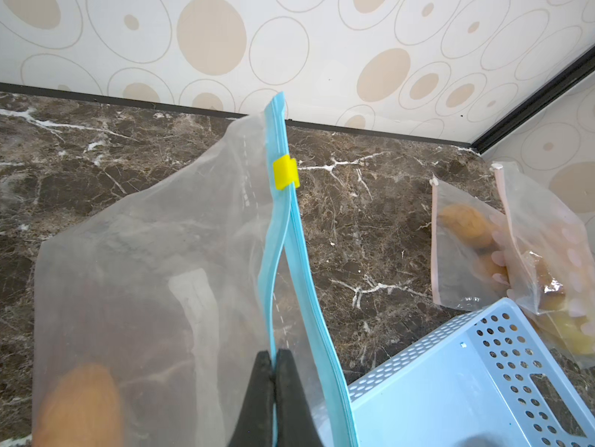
range to the spot at pixel (342, 128): 0.574 meters
depth at the spot at pixel (411, 125): 0.660 meters
the spot at pixel (483, 284) observed depth: 0.431 meters
the spot at pixel (360, 105) depth value: 0.566 meters
